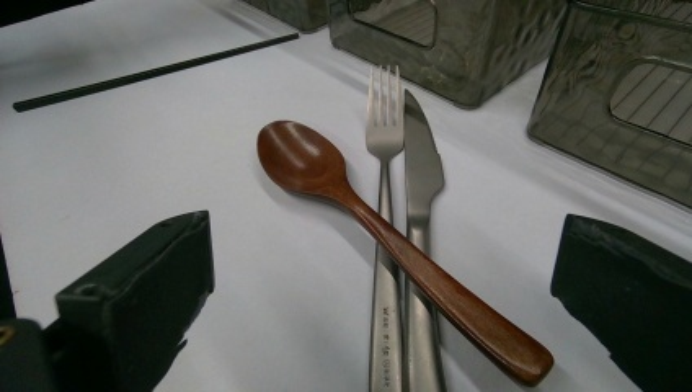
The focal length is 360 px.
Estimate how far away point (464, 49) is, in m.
0.207
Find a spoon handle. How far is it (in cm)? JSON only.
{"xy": [505, 343], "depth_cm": 11.8}
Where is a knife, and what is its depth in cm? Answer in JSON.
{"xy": [416, 325], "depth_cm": 13.8}
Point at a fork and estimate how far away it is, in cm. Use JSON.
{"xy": [385, 97], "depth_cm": 24.7}
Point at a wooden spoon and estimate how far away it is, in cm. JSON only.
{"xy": [301, 159], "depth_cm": 19.0}
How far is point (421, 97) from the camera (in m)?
0.245
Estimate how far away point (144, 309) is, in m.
0.063
